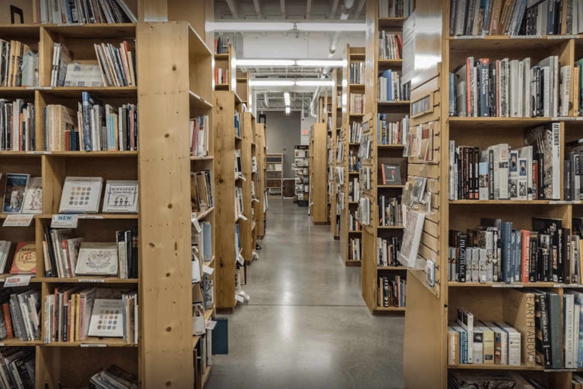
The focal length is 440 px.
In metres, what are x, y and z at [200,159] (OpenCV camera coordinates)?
(-0.68, -0.26, 3.30)

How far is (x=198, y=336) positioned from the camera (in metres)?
3.01

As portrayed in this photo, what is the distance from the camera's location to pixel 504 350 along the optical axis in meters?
2.58

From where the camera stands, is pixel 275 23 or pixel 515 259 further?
pixel 275 23

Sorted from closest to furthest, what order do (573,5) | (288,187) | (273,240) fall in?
(573,5)
(273,240)
(288,187)

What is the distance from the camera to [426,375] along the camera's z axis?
9.01 feet

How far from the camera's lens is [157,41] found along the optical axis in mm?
2674

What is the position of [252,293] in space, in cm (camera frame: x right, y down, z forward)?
(-50, 126, 564)

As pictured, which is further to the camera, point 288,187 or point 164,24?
point 288,187

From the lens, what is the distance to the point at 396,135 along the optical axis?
4922mm

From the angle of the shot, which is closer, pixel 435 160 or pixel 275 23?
pixel 435 160

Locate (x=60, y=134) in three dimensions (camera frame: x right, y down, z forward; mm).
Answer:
(-1450, -376, 2779)

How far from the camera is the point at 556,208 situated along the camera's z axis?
254 centimetres

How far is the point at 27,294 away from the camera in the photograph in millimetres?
2869

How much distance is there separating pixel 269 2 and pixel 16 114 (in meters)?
7.02

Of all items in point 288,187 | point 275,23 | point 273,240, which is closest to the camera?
point 275,23

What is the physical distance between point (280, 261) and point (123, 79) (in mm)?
5157

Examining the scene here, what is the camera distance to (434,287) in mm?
2561

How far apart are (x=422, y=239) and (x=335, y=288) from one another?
3.30m

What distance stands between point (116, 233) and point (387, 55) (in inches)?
139

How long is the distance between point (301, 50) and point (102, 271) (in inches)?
345

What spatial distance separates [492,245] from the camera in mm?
2535

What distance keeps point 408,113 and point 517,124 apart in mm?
2625
